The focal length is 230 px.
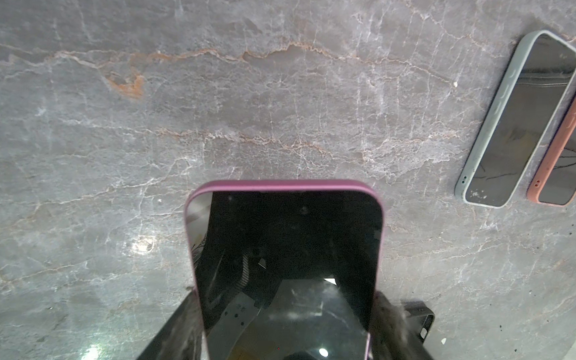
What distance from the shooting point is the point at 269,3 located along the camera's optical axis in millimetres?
134

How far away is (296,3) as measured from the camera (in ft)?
0.45

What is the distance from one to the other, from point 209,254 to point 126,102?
105mm

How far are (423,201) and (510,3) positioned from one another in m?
0.17

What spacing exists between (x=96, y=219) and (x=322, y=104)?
169mm

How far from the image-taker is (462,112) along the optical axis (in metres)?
0.20

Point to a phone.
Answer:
(284, 247)

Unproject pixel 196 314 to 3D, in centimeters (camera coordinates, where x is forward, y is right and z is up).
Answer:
(8.3, -3.3, -4.6)

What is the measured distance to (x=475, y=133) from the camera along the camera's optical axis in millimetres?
216

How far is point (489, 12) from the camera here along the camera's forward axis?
179 mm

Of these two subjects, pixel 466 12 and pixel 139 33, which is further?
pixel 466 12

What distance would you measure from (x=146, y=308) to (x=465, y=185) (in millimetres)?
302

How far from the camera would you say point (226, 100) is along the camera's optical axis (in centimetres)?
14.5

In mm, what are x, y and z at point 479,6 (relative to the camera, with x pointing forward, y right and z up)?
(174, 150, 128)

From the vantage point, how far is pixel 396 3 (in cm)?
15.6

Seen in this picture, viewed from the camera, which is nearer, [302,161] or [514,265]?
[302,161]

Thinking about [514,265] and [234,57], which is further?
[514,265]

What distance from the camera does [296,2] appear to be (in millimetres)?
138
